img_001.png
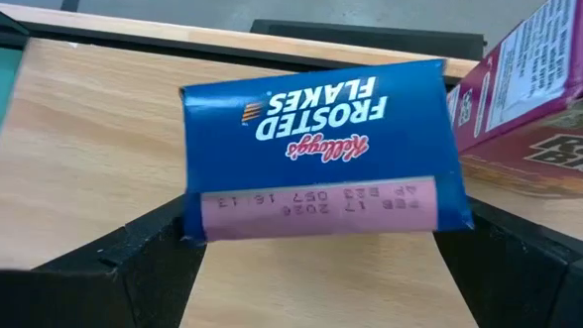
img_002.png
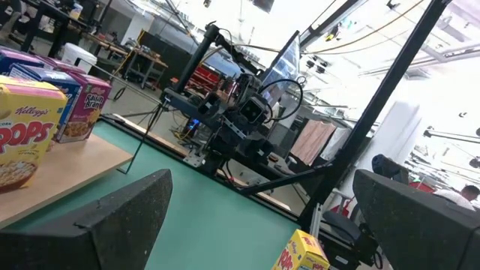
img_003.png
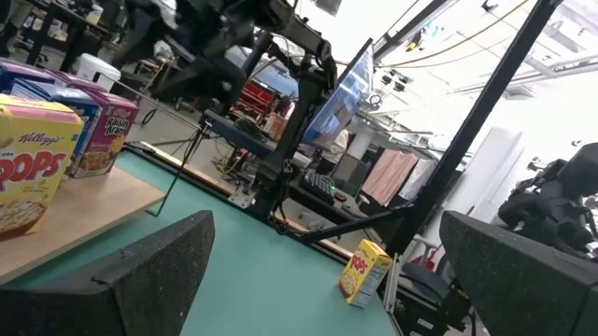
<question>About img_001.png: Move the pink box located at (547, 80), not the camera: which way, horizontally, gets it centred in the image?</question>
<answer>Left</answer>
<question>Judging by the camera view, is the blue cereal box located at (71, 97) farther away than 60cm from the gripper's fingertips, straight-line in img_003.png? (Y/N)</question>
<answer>N</answer>
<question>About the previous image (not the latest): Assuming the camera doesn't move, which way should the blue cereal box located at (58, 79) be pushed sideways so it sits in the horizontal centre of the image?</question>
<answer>Right</answer>
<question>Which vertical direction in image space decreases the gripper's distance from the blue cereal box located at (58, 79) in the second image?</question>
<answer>Up</answer>
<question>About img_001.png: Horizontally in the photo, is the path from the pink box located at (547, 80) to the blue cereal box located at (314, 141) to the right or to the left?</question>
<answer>Left</answer>
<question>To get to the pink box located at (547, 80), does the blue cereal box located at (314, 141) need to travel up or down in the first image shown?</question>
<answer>Up</answer>
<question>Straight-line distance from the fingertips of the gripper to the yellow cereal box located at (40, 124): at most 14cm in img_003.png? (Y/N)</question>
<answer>N</answer>
